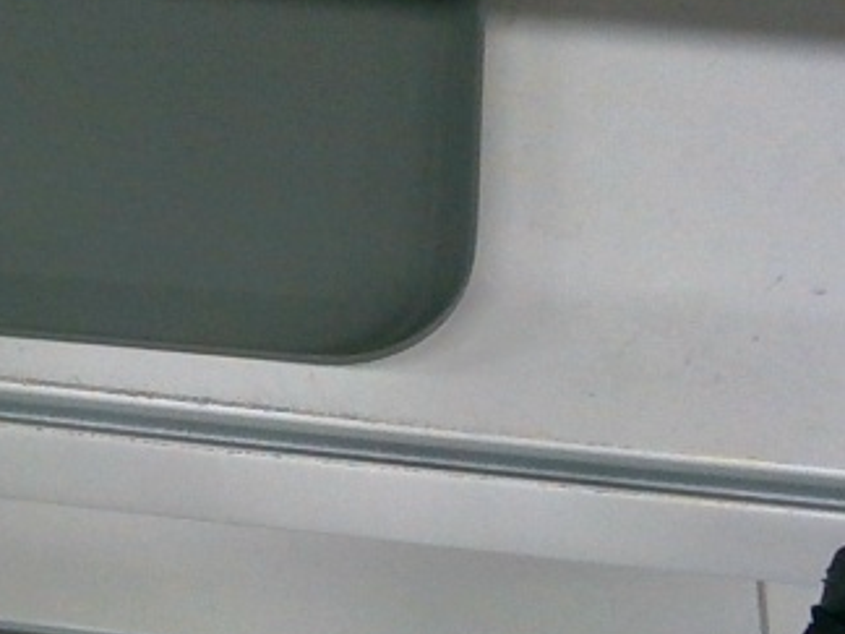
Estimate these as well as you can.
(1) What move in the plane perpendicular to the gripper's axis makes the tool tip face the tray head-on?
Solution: left by 83 mm, up by 1 mm
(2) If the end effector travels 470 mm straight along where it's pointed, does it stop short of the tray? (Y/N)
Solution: N
